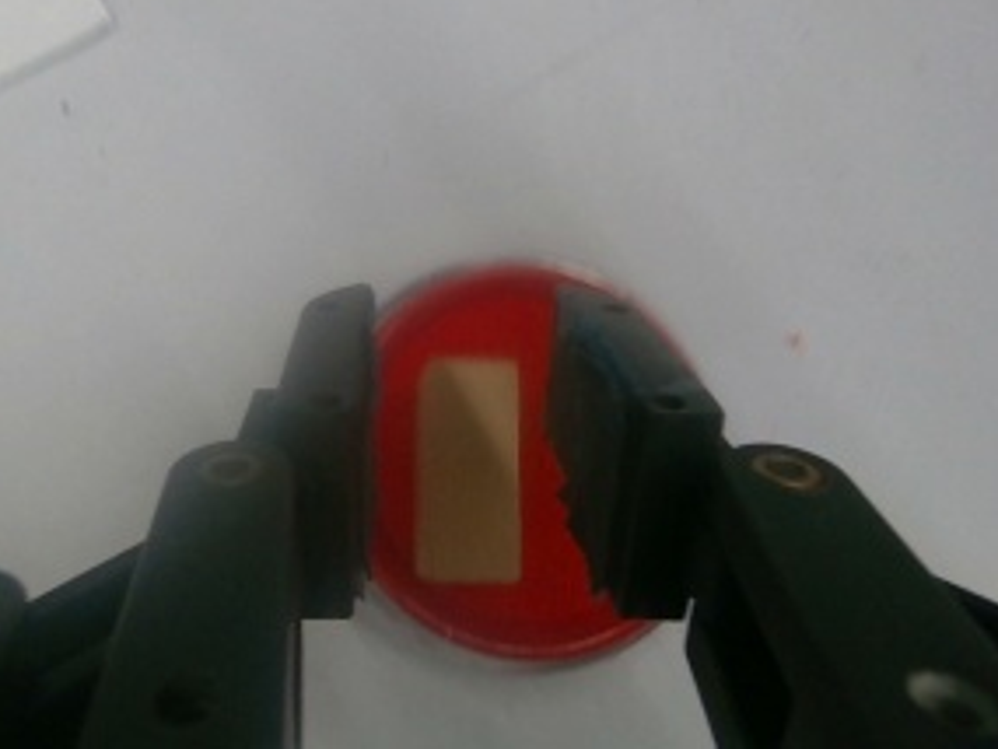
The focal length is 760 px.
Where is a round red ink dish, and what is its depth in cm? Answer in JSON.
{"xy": [530, 614], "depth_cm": 13.9}
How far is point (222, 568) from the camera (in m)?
0.061
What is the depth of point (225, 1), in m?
0.179
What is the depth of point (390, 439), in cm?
14.5
